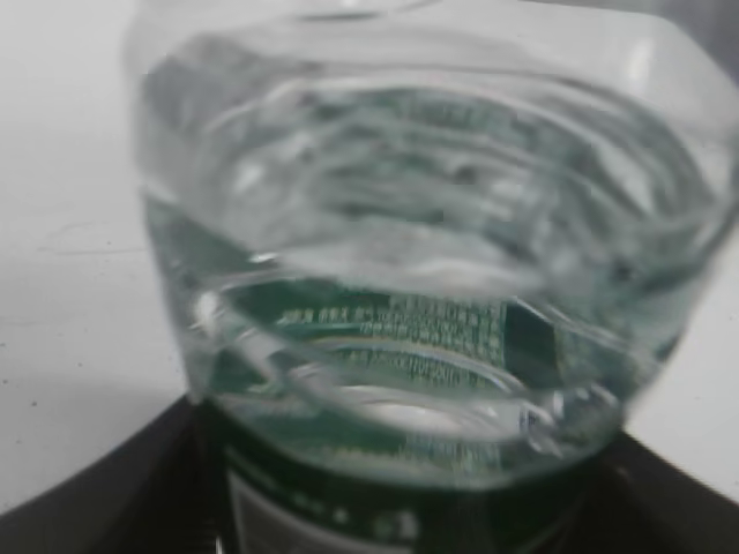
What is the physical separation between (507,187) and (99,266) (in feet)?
0.600

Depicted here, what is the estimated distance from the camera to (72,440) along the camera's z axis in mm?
152

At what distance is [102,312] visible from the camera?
7.52 inches

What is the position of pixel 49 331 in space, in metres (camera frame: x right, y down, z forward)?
(-0.102, 0.024, 0.183)

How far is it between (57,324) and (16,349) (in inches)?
0.53

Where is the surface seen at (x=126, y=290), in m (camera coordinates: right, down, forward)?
(-0.086, 0.011, 0.201)

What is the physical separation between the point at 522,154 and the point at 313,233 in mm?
128

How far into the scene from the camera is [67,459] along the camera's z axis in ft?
0.485

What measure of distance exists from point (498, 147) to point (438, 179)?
0.045 m

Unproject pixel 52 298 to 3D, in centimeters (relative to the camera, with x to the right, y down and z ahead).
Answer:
(-10.8, 1.4, 19.5)

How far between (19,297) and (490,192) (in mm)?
198

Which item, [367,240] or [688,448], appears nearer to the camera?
[688,448]

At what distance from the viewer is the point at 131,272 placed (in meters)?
0.209

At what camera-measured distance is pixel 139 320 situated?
0.191 m

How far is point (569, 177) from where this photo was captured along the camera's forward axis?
0.287m

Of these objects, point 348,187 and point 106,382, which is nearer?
point 106,382

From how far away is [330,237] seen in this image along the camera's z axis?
236 millimetres

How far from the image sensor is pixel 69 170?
25.4 cm

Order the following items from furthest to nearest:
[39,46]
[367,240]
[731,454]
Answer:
1. [39,46]
2. [367,240]
3. [731,454]

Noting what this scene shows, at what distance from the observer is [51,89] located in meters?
0.302

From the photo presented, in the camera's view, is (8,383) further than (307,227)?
No

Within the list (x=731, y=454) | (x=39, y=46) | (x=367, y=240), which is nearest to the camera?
(x=731, y=454)
